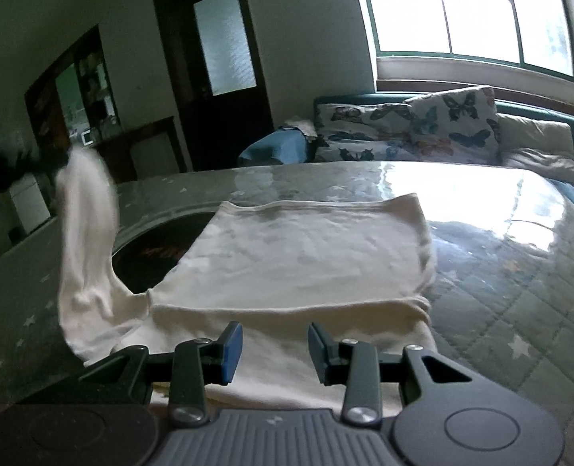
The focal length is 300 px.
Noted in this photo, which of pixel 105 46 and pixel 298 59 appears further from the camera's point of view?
pixel 105 46

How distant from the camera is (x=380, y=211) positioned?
370 mm

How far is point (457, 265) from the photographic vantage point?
257 mm

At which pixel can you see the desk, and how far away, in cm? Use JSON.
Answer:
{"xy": [514, 299], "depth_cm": 20.0}

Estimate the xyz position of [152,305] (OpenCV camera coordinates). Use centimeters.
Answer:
(-12.5, 6.6, 24.9)

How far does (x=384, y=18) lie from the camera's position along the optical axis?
6.612ft

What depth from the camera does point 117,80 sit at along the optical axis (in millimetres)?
2342

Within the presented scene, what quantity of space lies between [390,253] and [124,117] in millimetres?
3116

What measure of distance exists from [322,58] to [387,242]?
1942 mm

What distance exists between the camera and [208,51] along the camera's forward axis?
2333 millimetres

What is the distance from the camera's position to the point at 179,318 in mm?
230

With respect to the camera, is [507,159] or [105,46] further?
[105,46]

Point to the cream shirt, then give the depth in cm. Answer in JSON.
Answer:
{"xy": [306, 260], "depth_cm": 30.2}

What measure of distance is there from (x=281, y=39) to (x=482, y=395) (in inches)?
89.53

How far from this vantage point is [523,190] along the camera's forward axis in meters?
0.37

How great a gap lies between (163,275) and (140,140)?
2589 mm

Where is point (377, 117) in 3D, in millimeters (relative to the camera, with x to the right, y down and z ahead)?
(552, -714, 1648)

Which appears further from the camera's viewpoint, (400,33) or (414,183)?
(400,33)

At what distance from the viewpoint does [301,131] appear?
1695mm
